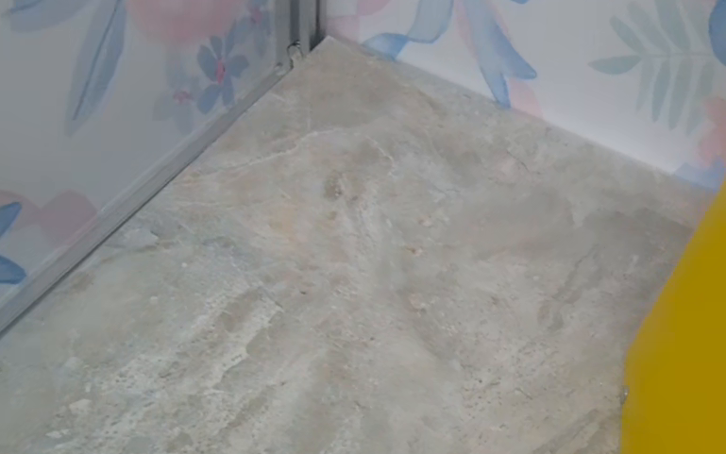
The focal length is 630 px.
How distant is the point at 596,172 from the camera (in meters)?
0.51

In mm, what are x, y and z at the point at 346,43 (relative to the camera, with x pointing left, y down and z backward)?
(7, -150, -647)

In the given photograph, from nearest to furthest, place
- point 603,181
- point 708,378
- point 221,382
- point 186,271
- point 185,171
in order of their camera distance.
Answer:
point 708,378
point 221,382
point 186,271
point 185,171
point 603,181

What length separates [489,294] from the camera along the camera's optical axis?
15.78 inches

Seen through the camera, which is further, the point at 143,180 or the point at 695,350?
the point at 143,180

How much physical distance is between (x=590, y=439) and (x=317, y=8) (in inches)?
17.61

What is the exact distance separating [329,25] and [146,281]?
338 mm

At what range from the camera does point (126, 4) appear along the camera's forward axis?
1.528ft

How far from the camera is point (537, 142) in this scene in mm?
530

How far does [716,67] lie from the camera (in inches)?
19.62

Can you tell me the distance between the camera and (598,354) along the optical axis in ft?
1.21

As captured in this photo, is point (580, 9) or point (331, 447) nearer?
point (331, 447)

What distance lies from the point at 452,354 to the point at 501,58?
1.011 ft

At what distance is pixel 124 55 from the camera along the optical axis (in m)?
0.47

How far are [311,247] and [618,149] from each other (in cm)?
31.2

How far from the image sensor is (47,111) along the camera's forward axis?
0.43 meters

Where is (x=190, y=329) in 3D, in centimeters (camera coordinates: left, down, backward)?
(8.8, 5.5, -36.5)

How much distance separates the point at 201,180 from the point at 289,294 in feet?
0.34

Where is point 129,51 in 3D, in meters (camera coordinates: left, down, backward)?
(0.139, -0.096, -0.479)

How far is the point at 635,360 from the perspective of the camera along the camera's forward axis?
0.35 metres

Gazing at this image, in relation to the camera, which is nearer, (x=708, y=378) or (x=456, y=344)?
(x=708, y=378)

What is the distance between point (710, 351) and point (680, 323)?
0.05 meters

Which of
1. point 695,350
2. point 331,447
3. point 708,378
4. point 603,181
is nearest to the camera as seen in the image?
point 708,378
